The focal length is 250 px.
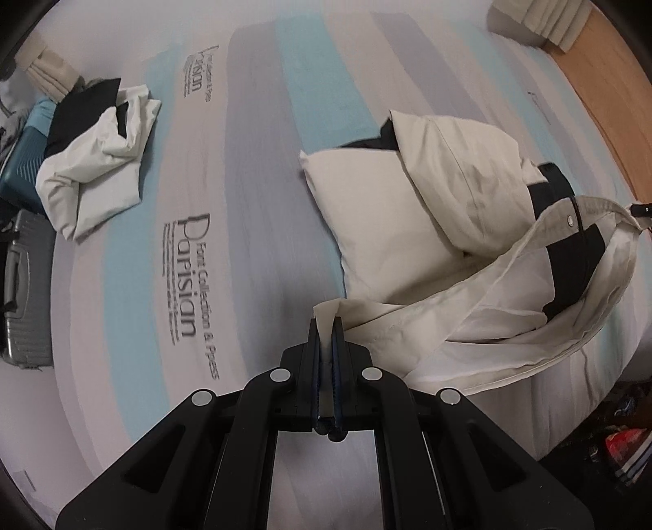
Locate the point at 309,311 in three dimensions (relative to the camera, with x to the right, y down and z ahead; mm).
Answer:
(-15, 54, 319)

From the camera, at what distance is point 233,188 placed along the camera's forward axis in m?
0.381

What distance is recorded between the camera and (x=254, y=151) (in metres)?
0.403

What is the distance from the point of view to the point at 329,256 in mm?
335

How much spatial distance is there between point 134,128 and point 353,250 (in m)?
0.500

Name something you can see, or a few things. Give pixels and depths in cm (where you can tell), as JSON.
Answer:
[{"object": "teal suitcase", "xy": [23, 163]}, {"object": "striped bed sheet", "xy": [253, 171], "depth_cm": 38.8}, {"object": "wooden floor", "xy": [603, 82]}]

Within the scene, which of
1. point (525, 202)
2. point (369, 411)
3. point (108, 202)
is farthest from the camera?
point (108, 202)

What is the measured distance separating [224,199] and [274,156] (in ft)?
0.363

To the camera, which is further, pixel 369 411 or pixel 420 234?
pixel 420 234

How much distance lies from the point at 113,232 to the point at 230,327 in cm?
34.0

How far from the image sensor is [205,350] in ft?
1.034

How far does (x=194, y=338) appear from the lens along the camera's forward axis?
320 millimetres

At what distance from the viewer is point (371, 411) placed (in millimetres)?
65

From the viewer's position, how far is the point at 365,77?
42.7 cm

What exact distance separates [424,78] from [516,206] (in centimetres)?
40.0

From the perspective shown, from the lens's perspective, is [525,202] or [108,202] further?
[108,202]

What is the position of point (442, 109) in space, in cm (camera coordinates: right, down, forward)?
(25.0, -32.7, 40.1)

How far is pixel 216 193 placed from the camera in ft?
1.253
